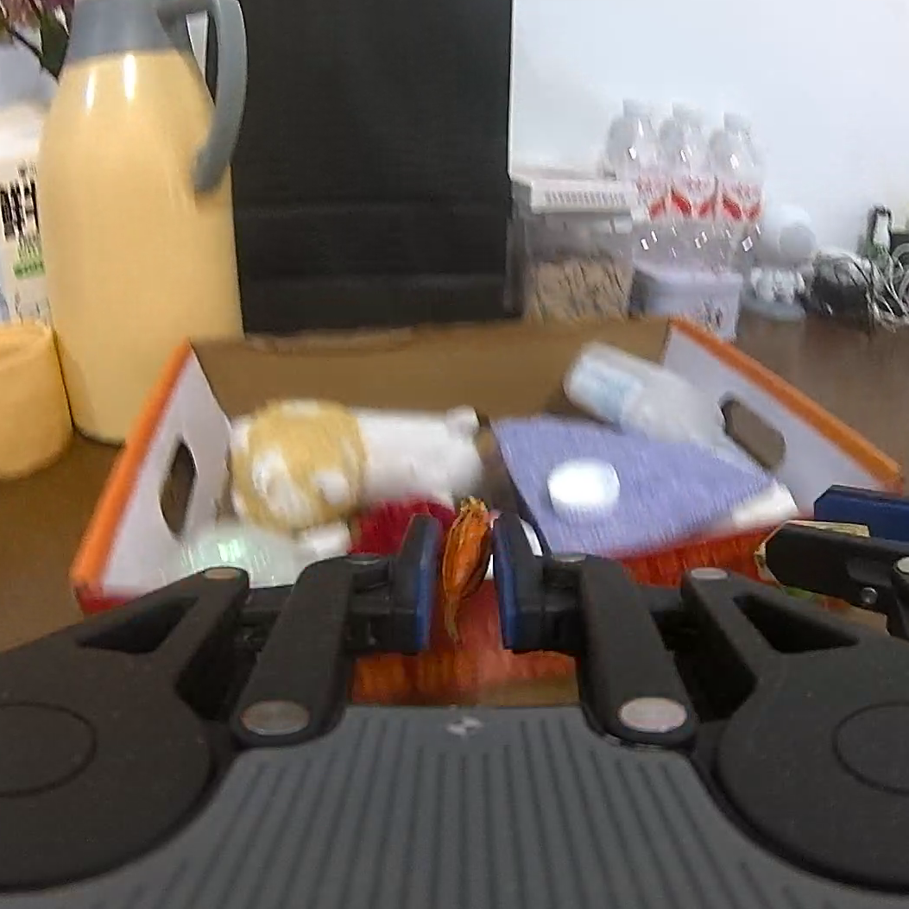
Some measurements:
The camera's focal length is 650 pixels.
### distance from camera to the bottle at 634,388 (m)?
~0.355 m

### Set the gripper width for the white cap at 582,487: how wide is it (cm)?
~3.1 cm

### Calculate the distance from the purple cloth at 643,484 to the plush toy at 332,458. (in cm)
~13.3 cm

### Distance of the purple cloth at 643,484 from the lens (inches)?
~10.6 in

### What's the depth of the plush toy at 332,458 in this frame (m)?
~0.261 m

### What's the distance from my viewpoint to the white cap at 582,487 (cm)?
~26.7 cm

